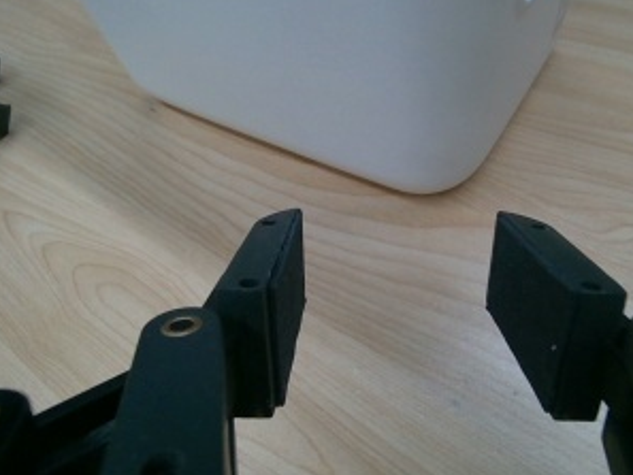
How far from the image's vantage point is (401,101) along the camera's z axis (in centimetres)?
17.6

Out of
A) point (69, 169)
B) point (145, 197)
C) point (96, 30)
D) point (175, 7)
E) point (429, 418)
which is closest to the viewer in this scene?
point (429, 418)

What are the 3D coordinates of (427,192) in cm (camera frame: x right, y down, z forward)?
(5.4, -2.1, 21.8)

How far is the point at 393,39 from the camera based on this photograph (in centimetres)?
15.5

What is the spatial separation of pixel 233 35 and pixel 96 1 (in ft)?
0.317

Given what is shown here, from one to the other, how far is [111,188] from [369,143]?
164 mm

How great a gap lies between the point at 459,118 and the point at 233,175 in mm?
138

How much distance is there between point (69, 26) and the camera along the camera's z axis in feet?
1.362

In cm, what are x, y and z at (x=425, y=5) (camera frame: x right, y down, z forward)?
(3.4, -7.2, 14.0)

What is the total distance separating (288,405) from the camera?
0.189m

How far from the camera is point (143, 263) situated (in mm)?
247

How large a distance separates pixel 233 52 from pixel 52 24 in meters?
0.306

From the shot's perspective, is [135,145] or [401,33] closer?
[401,33]

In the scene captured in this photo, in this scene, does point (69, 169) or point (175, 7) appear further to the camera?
point (69, 169)

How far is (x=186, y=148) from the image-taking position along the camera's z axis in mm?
292

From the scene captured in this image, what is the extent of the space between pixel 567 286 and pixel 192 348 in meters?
0.058

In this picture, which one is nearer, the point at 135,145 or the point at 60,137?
the point at 135,145

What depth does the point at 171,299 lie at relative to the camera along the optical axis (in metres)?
0.231

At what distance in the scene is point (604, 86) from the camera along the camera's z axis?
24.9 centimetres

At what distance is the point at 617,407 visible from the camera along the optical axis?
6.8 cm

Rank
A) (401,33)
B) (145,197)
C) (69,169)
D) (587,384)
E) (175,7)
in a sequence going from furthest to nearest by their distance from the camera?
(69,169) > (145,197) > (175,7) > (401,33) > (587,384)

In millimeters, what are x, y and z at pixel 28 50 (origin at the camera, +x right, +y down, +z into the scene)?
(-238, -157, 406)

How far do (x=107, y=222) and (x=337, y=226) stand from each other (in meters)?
0.132
